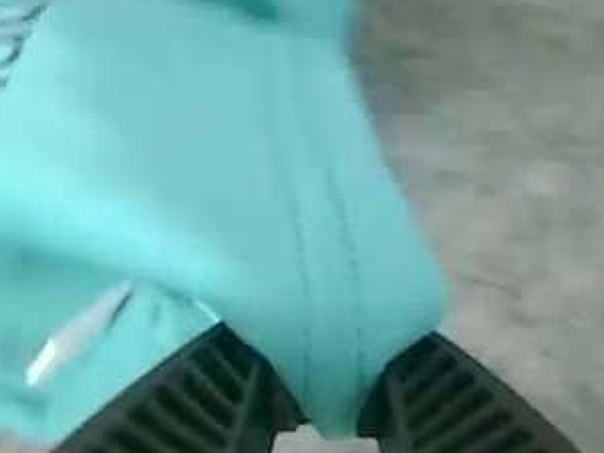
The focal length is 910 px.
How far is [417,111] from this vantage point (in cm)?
27.1

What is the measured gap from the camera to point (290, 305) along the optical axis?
123 millimetres

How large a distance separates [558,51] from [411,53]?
4.5 cm

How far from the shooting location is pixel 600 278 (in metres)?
0.273

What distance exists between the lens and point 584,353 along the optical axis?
27.6 centimetres

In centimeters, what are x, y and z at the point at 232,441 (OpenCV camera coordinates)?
(-0.8, 2.4, 10.5)

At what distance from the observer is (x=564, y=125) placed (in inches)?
10.61

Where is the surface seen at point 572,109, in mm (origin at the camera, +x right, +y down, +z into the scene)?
(82, -35, 269)

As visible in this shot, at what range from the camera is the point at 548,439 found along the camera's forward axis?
3.92 inches

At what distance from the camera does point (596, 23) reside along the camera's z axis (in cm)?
26.6

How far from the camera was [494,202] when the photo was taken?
0.273m

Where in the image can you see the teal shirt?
(97,206)

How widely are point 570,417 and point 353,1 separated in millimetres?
143
